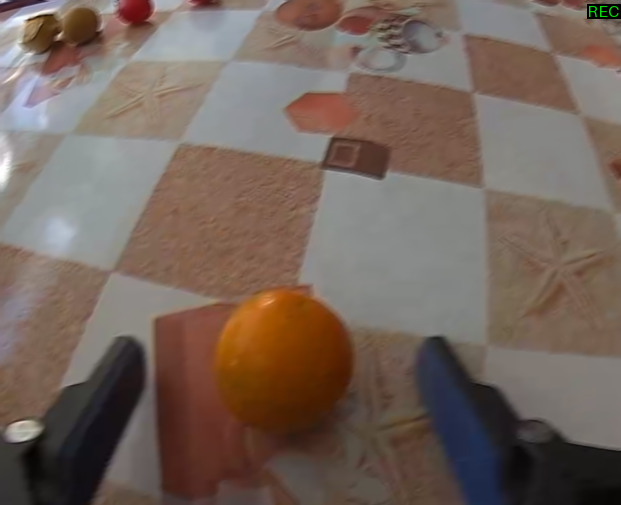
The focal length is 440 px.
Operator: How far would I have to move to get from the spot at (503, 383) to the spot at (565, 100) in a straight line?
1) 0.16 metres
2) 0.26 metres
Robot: 1) 0.16 metres
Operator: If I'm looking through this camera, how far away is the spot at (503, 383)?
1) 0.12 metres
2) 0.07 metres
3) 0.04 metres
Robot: 1) 0.12 metres
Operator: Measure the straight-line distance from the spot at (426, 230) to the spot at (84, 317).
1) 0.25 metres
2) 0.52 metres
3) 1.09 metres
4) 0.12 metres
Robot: 4) 0.12 metres
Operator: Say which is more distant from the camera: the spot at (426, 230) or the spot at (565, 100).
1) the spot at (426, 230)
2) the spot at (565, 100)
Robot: 2) the spot at (565, 100)
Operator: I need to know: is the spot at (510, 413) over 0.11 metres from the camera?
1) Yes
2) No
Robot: 2) No
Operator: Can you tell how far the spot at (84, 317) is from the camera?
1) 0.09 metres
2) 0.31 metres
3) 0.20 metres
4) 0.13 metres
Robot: 4) 0.13 metres
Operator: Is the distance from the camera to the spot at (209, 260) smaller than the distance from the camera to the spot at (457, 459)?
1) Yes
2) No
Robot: 2) No
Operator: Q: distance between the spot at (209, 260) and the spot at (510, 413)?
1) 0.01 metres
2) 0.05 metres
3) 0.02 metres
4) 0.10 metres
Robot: 4) 0.10 metres
